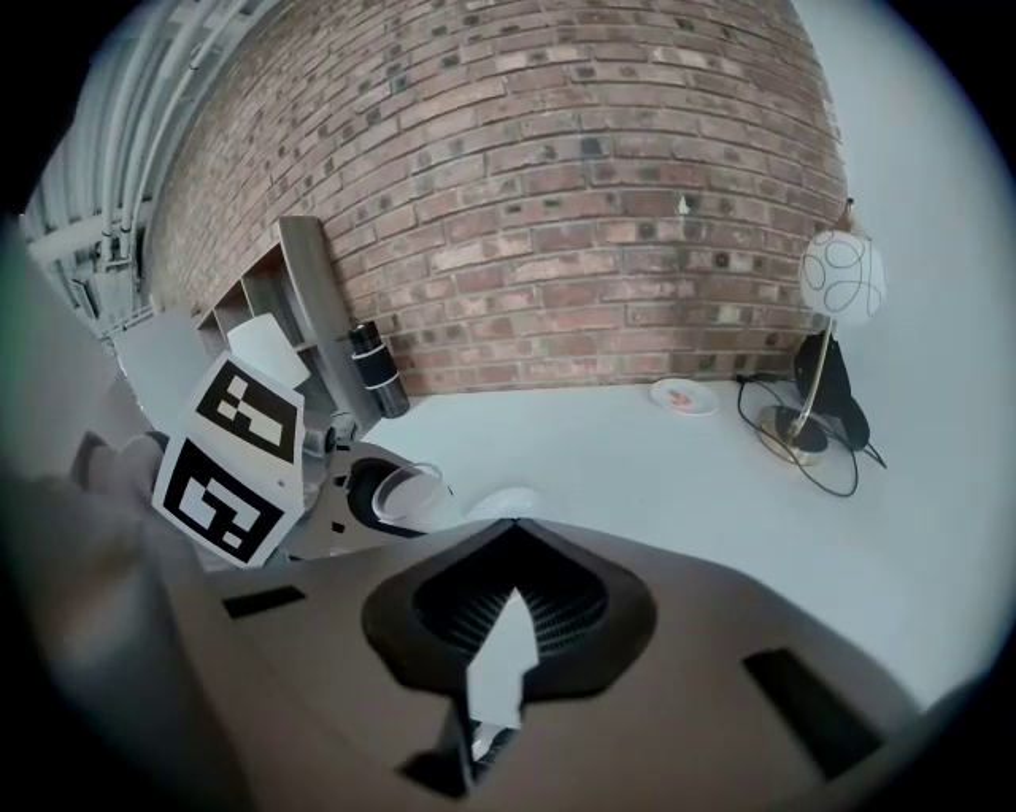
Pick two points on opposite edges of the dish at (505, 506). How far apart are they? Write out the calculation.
Real size: about 9.2 cm
Edge pixels: (476, 504), (541, 502)
Size in the image = sqrt((541 - 476)^2 + (504 - 502)^2) = 65 px
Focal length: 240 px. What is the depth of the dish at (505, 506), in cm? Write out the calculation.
Distance from the camera = focal length * real size / size in the image = 240 * 9.2 / 65 = 34.0 cm
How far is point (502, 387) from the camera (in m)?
0.626
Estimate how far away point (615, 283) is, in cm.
44.0
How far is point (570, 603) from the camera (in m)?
0.064
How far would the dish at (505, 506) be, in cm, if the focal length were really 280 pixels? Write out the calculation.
Distance from the camera = focal length * real size / size in the image = 280 * 9.2 / 65 = 39.6 cm
